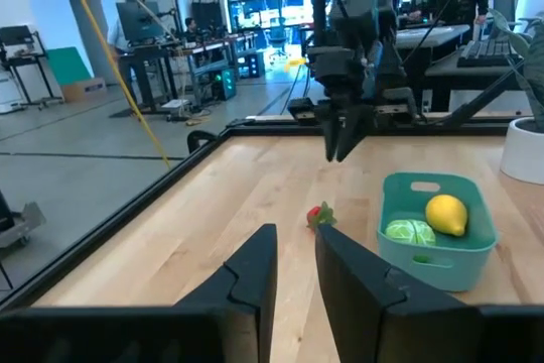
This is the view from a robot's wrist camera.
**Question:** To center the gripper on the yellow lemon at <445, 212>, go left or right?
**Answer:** Right.

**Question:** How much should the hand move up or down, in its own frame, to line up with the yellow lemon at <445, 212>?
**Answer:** Down 10.1 cm.

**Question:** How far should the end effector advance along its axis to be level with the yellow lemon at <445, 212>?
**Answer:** 24.4 cm.

